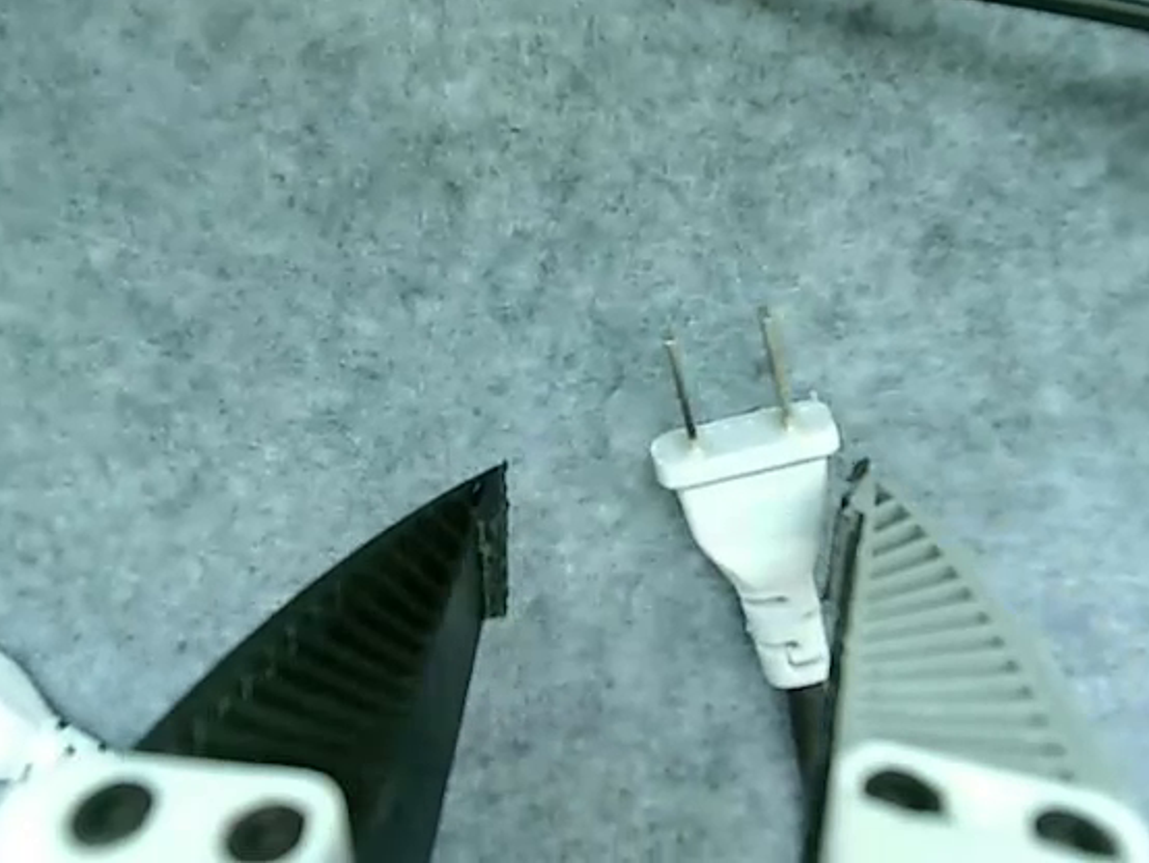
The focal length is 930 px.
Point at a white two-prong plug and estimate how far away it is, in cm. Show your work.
Location: (747, 474)
Endpoints: (694, 538), (827, 465)
Span in pixels = sqrt((827 - 694)**2 + (538 - 465)**2) = 152 px
Actual span ~ 2.1 cm
Distance = focal length * actual span / span in pixels = 930 * 2.1 / 152 = 12.8 cm
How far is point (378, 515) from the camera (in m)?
0.14
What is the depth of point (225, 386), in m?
0.14
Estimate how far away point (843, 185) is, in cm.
12.8
